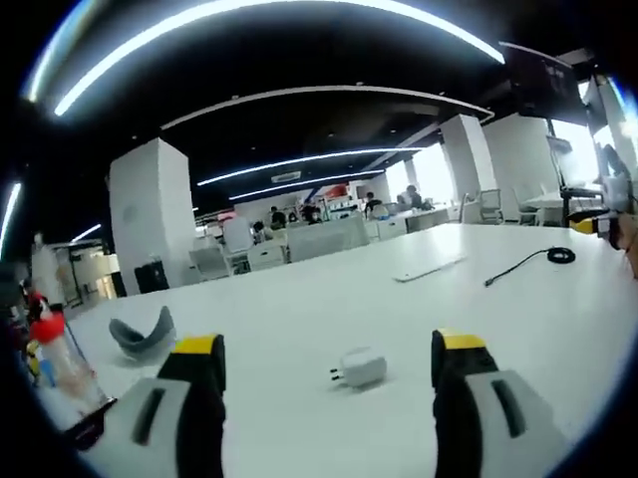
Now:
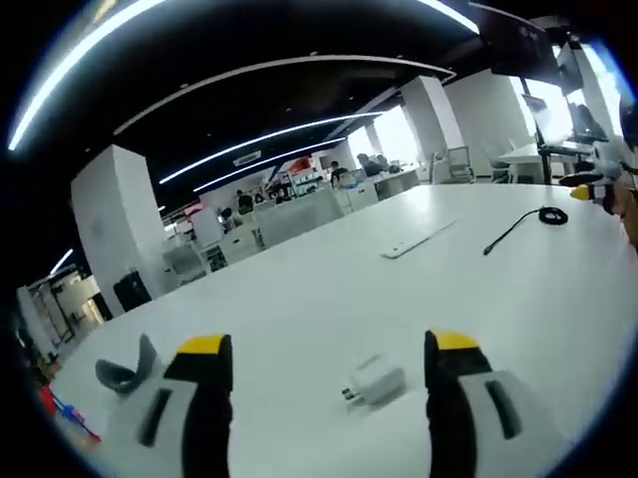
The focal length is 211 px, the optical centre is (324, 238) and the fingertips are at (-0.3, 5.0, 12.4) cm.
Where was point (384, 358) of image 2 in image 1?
[373, 349]
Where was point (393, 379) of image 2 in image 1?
[377, 366]
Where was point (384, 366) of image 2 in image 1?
[371, 354]
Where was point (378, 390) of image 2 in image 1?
[363, 374]
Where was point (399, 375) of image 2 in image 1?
[383, 363]
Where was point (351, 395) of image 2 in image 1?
[337, 376]
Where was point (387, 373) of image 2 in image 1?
[372, 360]
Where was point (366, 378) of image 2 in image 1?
[352, 361]
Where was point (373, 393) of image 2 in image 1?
[358, 376]
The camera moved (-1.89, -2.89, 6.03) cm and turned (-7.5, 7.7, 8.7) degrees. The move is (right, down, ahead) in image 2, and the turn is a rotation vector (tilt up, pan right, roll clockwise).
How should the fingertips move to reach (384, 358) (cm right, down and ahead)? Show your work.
In image 1: (373, 349)
Lens distortion: too large to triangulate
Depth by eye: about 18.2 cm
Right of the camera: about 6.1 cm
Down from the camera: about 12.1 cm
From the fingertips = (right, down, depth) - fingertips = (6.1, 12.1, 18.2) - (-0.3, 5.0, 12.4) = (6.4, 7.1, 5.8) cm
Between the fingers? no
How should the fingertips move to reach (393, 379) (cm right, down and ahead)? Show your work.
In image 1: (377, 366)
Lens distortion: too large to triangulate
Depth by eye: about 16.4 cm
Right of the camera: about 6.8 cm
Down from the camera: about 13.9 cm
From the fingertips = (right, down, depth) - fingertips = (6.8, 13.9, 16.4) - (-0.3, 5.0, 12.4) = (7.1, 8.9, 4.0) cm
Between the fingers? no
